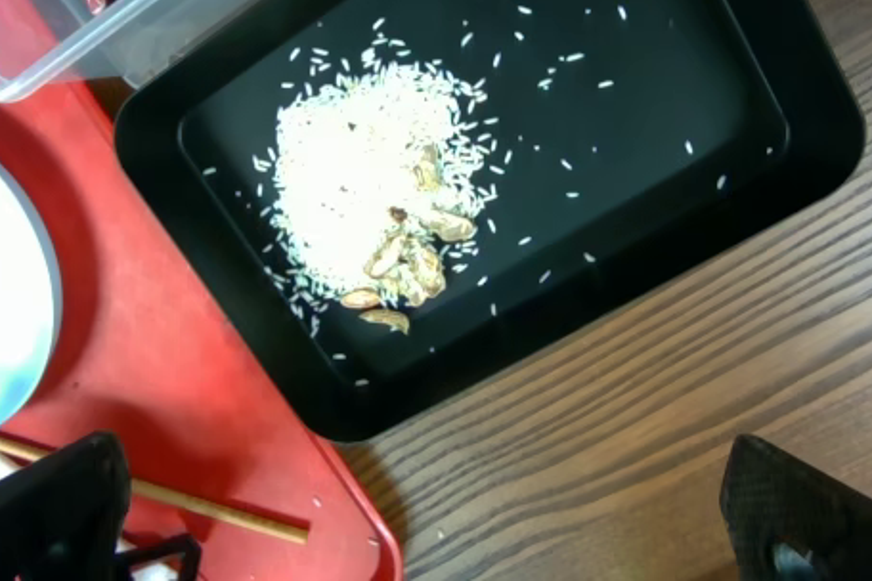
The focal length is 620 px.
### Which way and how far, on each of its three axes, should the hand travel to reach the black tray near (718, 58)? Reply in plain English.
About 12.8 centimetres right, 2.9 centimetres up and 21.0 centimetres forward.

